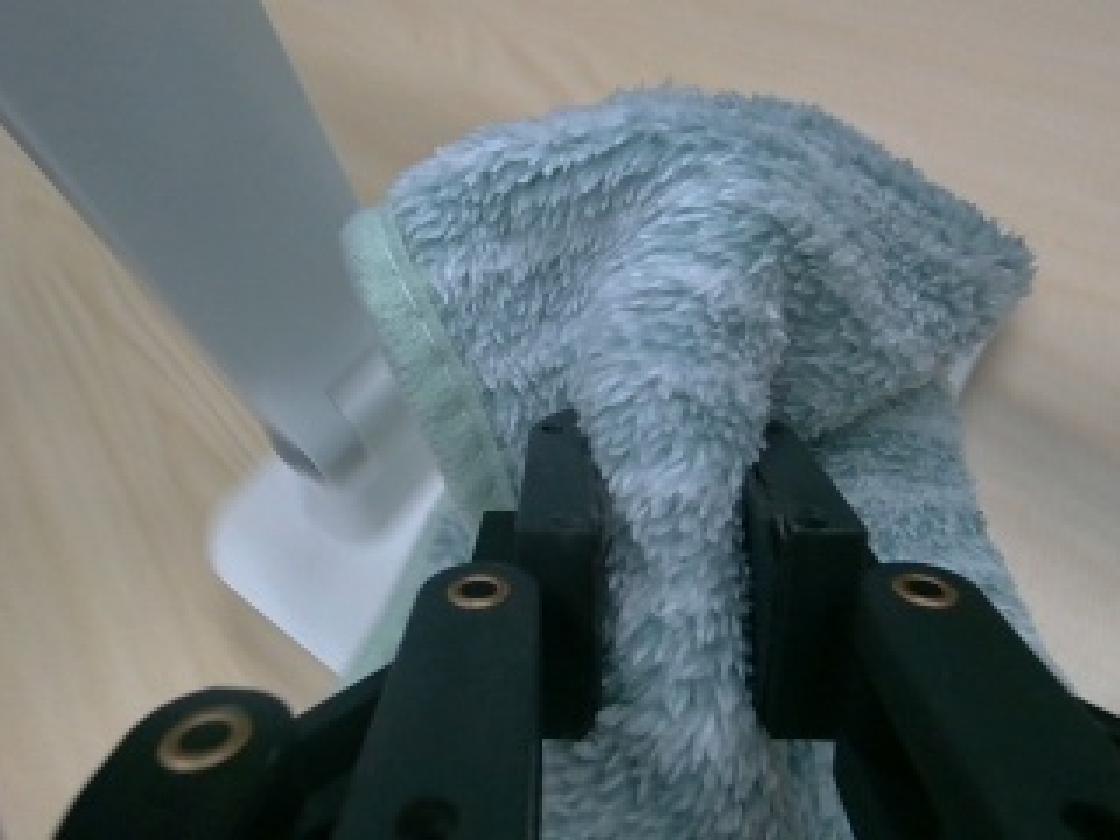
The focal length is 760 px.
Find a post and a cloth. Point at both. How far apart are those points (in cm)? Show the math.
Post: pixel (162, 173), depth: about 10.5 cm
Cloth: pixel (722, 264), depth: about 8.9 cm
Offset across the image: about 7.6 cm
Depth offset = 10.5 - 8.9 = 1.6 cm
Distance = sqrt(offset across the image^2 + depth offset^2) = sqrt(7.6^2 + 1.6^2) = 7.8 cm
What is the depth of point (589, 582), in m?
0.074
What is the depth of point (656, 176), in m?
0.093
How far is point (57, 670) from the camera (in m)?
0.167
